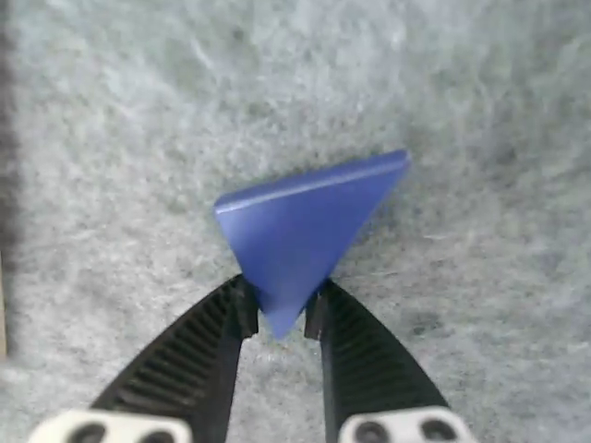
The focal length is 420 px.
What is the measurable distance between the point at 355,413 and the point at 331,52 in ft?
0.23

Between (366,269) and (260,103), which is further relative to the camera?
(366,269)

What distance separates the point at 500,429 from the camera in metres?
0.15

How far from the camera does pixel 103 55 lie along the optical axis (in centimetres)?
9.0

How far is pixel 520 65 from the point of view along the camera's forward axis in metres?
0.09

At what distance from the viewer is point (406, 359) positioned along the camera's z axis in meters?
0.09

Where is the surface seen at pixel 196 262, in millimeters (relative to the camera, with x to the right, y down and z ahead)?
(-27, 13, 118)

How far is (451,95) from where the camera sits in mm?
90

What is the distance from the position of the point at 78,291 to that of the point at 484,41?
12.4 cm

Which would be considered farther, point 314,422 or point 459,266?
point 314,422

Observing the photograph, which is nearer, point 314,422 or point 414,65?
point 414,65

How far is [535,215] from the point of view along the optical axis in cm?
10.3

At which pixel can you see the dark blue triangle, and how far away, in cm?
[309, 222], 10.0 cm

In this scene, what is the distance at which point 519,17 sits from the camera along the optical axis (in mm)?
81

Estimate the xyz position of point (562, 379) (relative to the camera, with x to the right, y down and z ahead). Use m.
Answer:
(0.085, 0.051, 0.131)

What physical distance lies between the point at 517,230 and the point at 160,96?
0.300 ft

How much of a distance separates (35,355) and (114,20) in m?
0.11

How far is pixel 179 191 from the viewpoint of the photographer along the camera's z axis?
0.11 meters
